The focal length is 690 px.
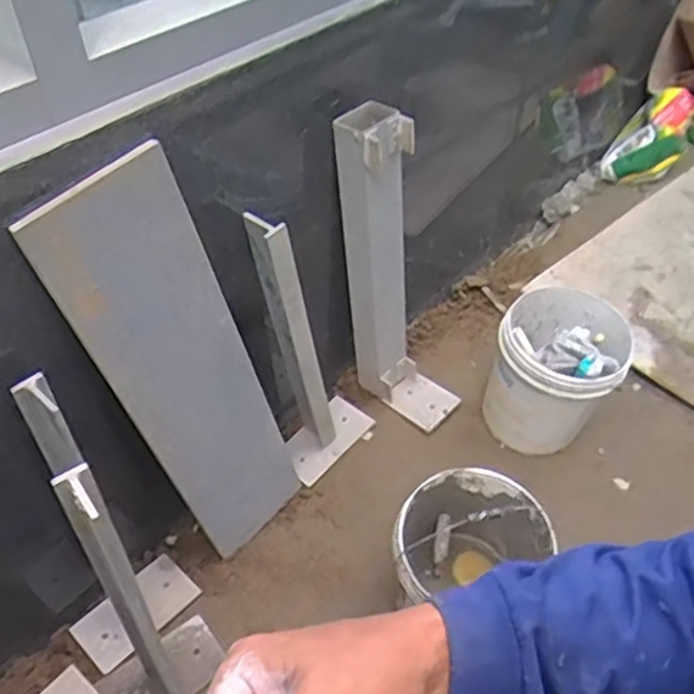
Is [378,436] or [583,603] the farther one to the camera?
[378,436]

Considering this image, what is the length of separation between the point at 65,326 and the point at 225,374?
34.9 centimetres

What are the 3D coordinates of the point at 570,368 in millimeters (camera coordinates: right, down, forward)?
(505, 48, 1558)

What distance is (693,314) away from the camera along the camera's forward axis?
6.937 ft

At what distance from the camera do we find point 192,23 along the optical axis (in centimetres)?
109.5

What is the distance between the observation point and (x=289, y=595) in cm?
153.1

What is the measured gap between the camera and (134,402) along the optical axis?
3.992 feet

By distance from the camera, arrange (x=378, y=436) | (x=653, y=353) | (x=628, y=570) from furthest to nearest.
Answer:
(x=653, y=353)
(x=378, y=436)
(x=628, y=570)

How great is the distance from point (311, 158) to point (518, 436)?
0.868 metres

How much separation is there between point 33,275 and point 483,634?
34.75 inches

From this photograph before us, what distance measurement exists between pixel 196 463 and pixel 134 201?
0.553m

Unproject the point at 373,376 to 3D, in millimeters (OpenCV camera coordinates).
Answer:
(70, 79, 1835)

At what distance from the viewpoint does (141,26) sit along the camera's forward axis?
3.387 feet

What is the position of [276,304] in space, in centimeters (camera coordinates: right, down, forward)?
(-14.6, -8.7, 143.6)

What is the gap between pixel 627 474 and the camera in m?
1.735

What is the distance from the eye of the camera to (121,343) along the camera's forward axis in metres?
1.148

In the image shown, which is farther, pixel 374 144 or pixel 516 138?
pixel 516 138

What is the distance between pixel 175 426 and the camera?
1307 mm

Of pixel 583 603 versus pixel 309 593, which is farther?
pixel 309 593

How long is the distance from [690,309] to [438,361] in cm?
82.4

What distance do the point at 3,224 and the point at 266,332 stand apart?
0.712m

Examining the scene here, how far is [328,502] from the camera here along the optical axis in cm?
169.5

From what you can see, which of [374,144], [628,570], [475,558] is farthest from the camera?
[475,558]
